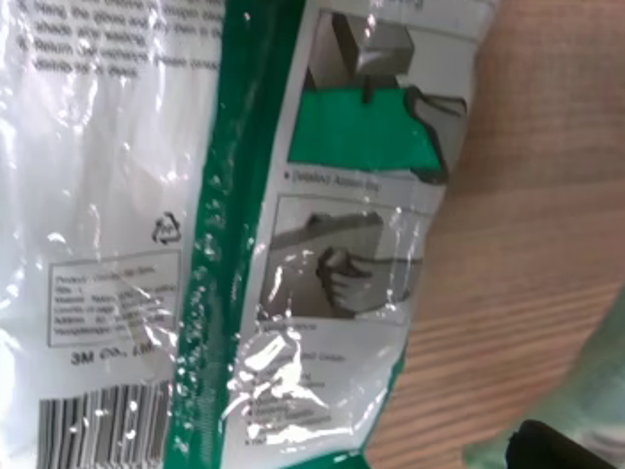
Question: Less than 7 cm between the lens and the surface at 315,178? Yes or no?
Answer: no

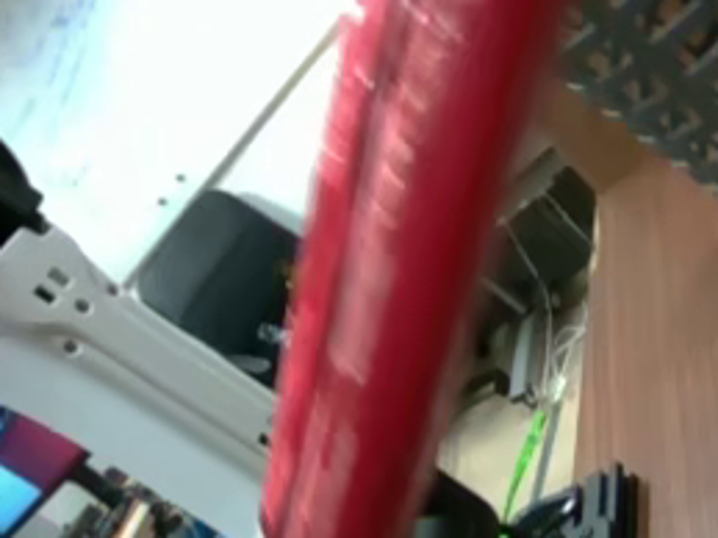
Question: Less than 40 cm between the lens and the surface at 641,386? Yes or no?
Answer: no

